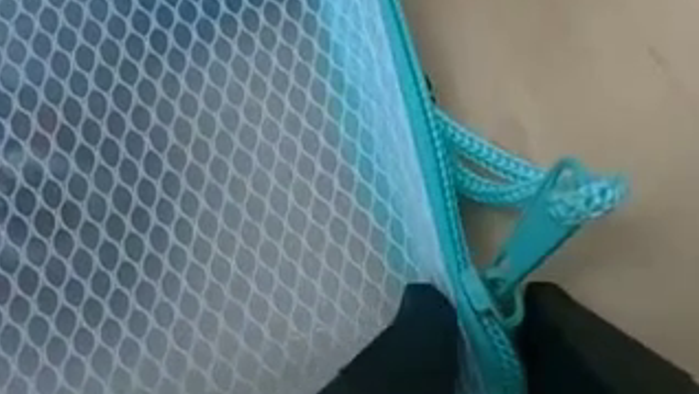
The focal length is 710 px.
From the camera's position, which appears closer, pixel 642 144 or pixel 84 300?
pixel 642 144

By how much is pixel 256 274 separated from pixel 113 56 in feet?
0.155

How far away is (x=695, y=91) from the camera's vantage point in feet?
0.289

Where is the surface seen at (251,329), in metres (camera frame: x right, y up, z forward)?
(-0.015, -0.021, 0.117)

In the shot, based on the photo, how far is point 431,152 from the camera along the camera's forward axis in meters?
0.104

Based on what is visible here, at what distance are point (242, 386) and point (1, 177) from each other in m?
0.057

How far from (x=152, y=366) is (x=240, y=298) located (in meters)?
0.019

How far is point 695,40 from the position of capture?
0.291ft

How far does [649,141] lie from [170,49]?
8.2 centimetres

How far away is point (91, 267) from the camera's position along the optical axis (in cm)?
12.6

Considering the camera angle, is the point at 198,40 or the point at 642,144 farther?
the point at 198,40

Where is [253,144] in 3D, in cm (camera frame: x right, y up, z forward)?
(-1.6, 0.9, 12.2)

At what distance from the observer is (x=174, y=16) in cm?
12.9

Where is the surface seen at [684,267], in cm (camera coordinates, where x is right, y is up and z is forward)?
(4.3, -0.9, 8.7)

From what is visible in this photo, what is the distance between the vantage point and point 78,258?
12.7 centimetres

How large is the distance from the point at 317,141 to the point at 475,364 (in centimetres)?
4.5

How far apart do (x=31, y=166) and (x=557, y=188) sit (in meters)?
0.091

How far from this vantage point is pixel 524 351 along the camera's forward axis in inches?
3.88

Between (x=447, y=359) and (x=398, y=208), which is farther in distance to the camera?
(x=398, y=208)

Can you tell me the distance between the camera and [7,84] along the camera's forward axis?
0.133m

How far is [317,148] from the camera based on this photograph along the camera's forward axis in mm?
119
